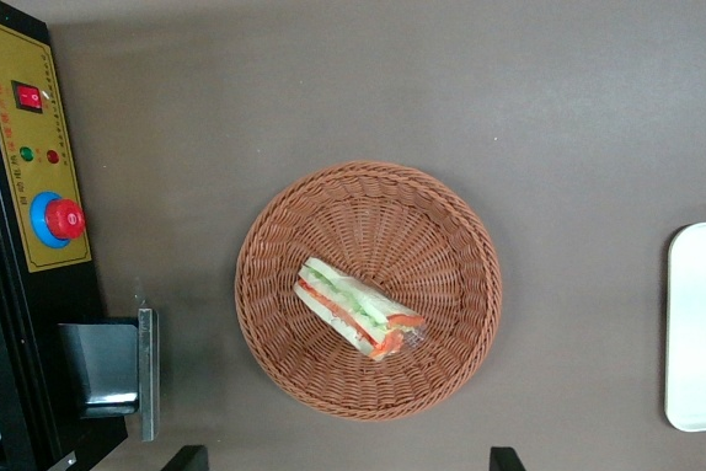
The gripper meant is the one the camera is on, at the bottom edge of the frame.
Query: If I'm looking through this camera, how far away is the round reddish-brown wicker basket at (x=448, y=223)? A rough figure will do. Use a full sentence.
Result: The depth of the round reddish-brown wicker basket is 0.52m.
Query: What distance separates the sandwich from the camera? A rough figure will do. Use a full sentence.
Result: From where the picture was taken, the sandwich is about 0.48m away.
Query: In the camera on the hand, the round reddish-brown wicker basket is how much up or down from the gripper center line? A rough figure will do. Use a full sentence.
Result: To bring the jaws onto the round reddish-brown wicker basket vertically in the wrist view, the gripper should travel 0.08m up.
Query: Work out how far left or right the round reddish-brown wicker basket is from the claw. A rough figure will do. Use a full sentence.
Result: For the fingers to line up with the round reddish-brown wicker basket, the hand should shift 0.08m right.
